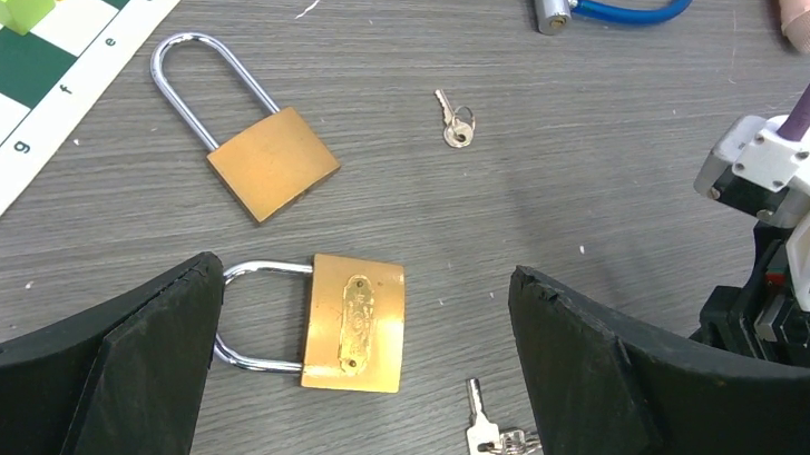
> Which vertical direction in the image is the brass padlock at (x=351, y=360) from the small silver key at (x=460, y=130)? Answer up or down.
down
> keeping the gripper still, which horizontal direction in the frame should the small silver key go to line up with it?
left
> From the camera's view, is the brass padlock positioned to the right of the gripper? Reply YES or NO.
NO
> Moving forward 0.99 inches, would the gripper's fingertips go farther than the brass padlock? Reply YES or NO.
YES
